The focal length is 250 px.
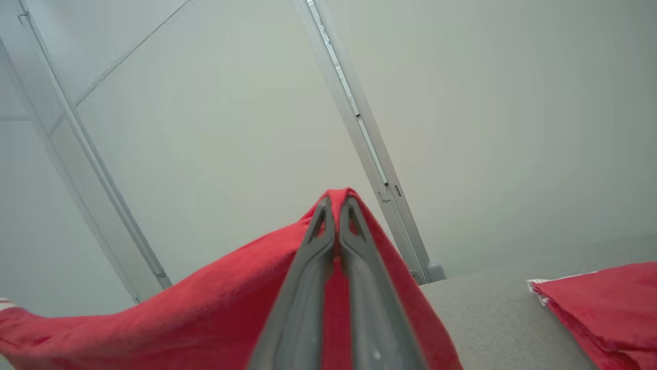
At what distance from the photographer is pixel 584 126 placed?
0.559 metres

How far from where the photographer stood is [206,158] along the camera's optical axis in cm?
85.9

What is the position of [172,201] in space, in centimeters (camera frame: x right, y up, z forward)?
(-59.3, -6.7, 95.4)

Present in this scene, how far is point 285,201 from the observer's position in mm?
822

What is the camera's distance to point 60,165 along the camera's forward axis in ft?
3.362

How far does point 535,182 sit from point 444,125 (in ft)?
0.858

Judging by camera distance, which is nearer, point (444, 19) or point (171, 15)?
point (444, 19)

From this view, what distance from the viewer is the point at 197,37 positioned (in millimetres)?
744

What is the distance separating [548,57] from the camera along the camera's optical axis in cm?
54.9

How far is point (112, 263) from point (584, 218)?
1.661 metres

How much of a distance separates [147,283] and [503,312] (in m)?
1.285

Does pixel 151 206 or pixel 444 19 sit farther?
pixel 151 206

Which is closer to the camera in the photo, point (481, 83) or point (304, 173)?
point (481, 83)

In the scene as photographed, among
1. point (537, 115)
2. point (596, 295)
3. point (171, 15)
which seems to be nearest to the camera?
point (596, 295)

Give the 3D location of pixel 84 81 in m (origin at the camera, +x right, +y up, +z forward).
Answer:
(-0.898, 0.375, 0.888)

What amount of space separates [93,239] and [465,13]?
153.4 centimetres

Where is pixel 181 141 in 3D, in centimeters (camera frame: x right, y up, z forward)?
(-50.5, 14.5, 86.4)

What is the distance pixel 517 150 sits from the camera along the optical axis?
2.007ft

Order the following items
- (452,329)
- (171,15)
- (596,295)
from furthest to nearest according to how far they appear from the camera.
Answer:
(171,15)
(452,329)
(596,295)

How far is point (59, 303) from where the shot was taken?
0.877 metres

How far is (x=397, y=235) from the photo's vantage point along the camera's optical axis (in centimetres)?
75.2

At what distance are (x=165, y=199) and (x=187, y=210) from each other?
102 millimetres

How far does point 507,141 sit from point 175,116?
3.238 feet
